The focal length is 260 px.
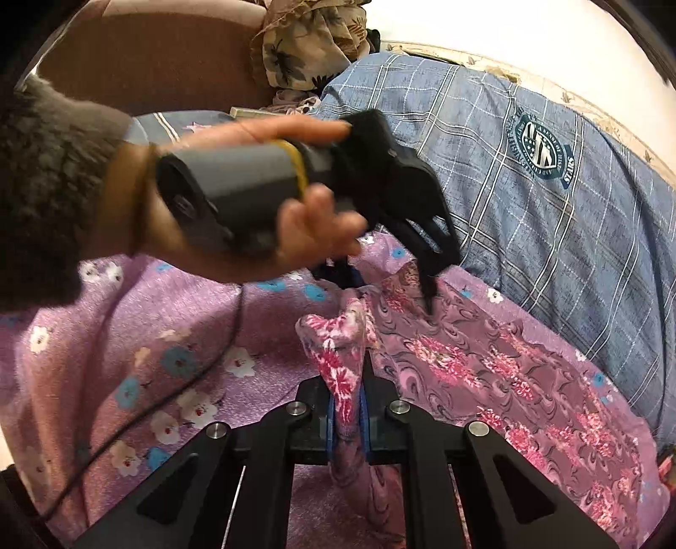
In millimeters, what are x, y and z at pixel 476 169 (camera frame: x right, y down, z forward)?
(222, -193, 348)

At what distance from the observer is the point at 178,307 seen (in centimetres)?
17.8

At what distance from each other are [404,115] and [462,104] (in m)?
0.12

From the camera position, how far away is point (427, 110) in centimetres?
38.5

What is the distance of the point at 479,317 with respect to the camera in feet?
0.86

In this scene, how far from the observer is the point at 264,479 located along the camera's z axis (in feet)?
0.16

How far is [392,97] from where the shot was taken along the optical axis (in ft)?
1.37

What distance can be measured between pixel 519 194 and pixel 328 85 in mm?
488

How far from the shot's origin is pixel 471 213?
35.7 centimetres

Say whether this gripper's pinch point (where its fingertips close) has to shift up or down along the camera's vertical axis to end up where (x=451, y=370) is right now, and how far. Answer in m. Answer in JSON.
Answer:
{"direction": "down", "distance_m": 0.030}

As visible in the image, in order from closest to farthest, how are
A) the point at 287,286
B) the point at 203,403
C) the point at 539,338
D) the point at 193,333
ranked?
the point at 203,403 → the point at 193,333 → the point at 287,286 → the point at 539,338

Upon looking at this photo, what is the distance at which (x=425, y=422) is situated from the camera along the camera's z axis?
0.229 feet

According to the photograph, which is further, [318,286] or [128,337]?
[318,286]

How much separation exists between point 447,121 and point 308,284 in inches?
15.49

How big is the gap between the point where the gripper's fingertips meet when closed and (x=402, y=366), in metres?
0.06

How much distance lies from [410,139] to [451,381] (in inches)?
16.17

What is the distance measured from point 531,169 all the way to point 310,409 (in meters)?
0.45

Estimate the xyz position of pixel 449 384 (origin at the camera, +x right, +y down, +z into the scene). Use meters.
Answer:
(0.083, 0.073, 0.176)

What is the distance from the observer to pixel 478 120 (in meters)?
0.34

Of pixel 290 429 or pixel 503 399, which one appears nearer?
pixel 290 429

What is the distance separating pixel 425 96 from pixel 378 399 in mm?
537

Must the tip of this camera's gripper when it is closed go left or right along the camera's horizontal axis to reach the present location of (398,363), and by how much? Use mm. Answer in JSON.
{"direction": "right", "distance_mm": 39}

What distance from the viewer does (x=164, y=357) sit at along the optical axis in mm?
143

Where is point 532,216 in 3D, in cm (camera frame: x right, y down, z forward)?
(29.4, -11.1, 30.7)

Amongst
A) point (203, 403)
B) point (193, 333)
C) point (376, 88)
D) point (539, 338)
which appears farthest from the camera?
point (376, 88)

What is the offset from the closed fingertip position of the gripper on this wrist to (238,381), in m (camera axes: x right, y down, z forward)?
(-0.065, 0.022, 0.019)
